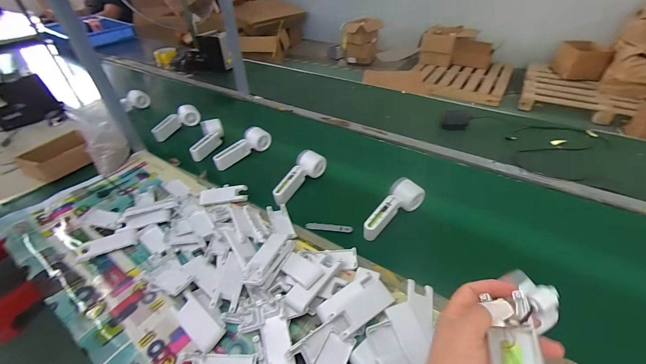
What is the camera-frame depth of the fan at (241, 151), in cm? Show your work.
Opposite edges: (213, 161), (269, 133)
Real span across the view: about 17.4 cm
Apparent span = sqrt((269 - 213)^2 + (161 - 133)^2) = 63 px
Focal length: about 280 px
Distance = focal length * real span / apparent span = 280 * 17.4 / 63 = 77.3 cm
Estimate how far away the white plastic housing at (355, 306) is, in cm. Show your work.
Opposite edges: (321, 321), (379, 277)
Real span across the view: about 11.0 cm
Apparent span = sqrt((379 - 321)^2 + (321 - 277)^2) = 73 px
Distance = focal length * real span / apparent span = 280 * 11.0 / 73 = 42.2 cm
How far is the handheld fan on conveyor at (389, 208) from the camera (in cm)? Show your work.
Opposite edges: (413, 181), (367, 240)
Real span across the view: about 15.4 cm
Apparent span = sqrt((413 - 367)^2 + (240 - 181)^2) = 75 px
Distance = focal length * real span / apparent span = 280 * 15.4 / 75 = 57.5 cm
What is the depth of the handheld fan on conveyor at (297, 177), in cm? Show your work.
Opposite edges: (317, 152), (278, 205)
Real span across the view: about 15.4 cm
Apparent span = sqrt((317 - 278)^2 + (205 - 152)^2) = 66 px
Distance = focal length * real span / apparent span = 280 * 15.4 / 66 = 65.3 cm
